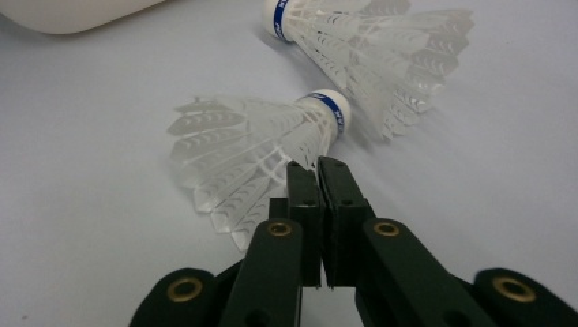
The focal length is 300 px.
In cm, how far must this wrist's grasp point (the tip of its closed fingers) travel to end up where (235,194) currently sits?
2.9

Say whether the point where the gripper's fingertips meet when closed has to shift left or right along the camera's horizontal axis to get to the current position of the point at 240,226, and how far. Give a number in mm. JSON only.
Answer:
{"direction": "left", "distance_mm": 26}

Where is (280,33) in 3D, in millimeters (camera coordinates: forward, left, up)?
(176, 5, 77)

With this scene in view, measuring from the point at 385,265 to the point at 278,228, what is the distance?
0.026 m

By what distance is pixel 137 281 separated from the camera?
11.2 centimetres

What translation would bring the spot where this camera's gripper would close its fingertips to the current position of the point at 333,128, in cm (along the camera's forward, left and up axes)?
(1.4, -1.0, 2.1)

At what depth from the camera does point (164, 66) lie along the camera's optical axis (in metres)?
0.169

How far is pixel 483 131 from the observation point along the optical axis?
6.58 inches

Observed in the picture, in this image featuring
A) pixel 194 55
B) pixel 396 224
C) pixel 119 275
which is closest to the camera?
pixel 396 224

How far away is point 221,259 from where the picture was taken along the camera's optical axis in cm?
11.9

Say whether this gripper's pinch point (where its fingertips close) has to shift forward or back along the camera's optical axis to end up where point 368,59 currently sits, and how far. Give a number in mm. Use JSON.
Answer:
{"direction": "forward", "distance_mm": 20}

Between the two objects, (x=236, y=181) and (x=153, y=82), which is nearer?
(x=236, y=181)

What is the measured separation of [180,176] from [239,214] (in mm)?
36

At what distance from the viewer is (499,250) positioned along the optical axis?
13.2cm

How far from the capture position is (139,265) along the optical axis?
0.377ft

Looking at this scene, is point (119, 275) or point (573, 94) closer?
point (119, 275)

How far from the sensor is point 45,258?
11.3 cm

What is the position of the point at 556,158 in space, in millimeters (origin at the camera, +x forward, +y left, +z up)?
(162, -148, 2)

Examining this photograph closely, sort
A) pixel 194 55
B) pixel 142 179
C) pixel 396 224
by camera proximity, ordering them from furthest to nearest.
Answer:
1. pixel 194 55
2. pixel 142 179
3. pixel 396 224

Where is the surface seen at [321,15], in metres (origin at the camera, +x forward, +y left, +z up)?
(0.154, -0.017, 0.077)

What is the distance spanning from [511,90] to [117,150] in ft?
0.758

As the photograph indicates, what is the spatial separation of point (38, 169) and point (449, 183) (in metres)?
0.192

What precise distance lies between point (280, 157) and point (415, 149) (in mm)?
84

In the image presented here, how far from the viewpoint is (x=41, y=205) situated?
12.3cm

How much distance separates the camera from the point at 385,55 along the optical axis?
127mm

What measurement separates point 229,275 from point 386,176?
0.105 meters
